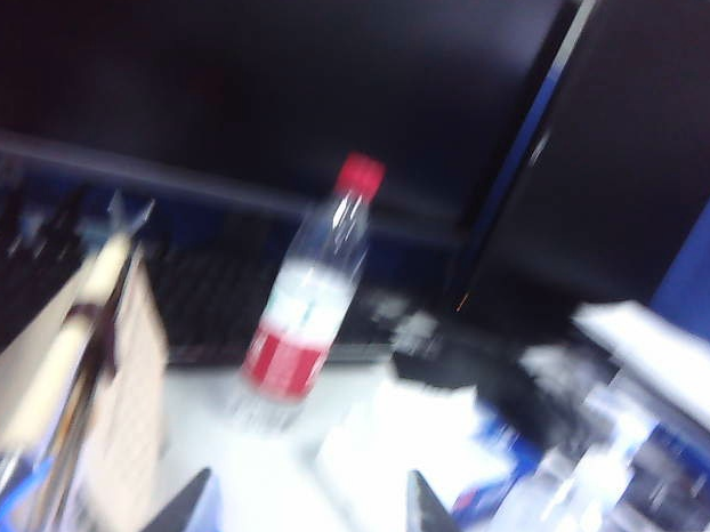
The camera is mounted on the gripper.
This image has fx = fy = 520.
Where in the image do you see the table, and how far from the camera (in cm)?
(260, 462), 40.5 cm
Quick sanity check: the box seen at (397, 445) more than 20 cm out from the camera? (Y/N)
Y
